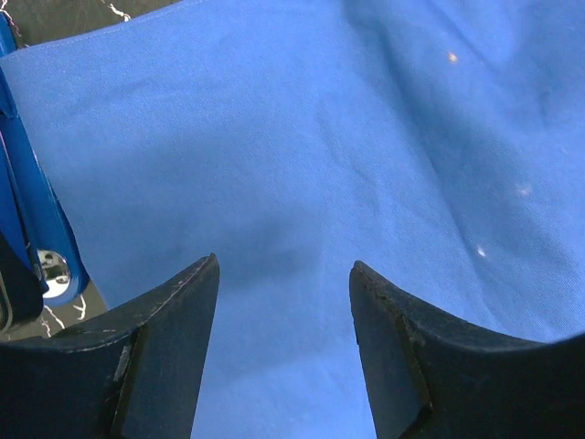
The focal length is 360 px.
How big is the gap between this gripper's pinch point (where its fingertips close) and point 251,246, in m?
0.06

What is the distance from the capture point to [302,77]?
185 millimetres

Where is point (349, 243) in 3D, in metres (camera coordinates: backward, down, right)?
(-0.206, 0.013, 0.037)

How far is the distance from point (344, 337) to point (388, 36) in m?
0.17

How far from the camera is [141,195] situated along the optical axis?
0.20 m

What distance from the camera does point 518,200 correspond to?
205mm

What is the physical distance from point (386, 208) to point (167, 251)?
0.416 ft

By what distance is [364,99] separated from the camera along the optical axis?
0.19m

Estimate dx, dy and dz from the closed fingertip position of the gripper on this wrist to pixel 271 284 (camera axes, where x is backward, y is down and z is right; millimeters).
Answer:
(-61, 18, -6)

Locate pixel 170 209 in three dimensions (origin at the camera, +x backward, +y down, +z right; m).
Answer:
(-0.199, -0.007, -0.064)

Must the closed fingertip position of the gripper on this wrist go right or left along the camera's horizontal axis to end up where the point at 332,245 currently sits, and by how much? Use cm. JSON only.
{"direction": "right", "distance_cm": 2.8}

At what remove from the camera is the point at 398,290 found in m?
0.11

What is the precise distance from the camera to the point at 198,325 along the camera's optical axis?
0.12 metres

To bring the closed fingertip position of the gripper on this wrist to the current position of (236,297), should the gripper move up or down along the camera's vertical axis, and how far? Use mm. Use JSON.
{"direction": "down", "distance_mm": 26}

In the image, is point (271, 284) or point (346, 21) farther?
point (271, 284)

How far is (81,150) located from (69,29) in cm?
5.9

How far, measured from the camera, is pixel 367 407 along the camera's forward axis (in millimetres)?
228

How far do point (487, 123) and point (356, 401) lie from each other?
183mm

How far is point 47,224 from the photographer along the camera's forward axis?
0.19m

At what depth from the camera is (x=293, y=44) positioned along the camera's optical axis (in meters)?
0.18

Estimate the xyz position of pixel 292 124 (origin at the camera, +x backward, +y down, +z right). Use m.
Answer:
(-0.190, -0.051, 0.004)

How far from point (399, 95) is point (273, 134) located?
70mm

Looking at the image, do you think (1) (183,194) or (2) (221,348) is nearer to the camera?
(1) (183,194)

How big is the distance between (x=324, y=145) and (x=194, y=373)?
5.12 inches
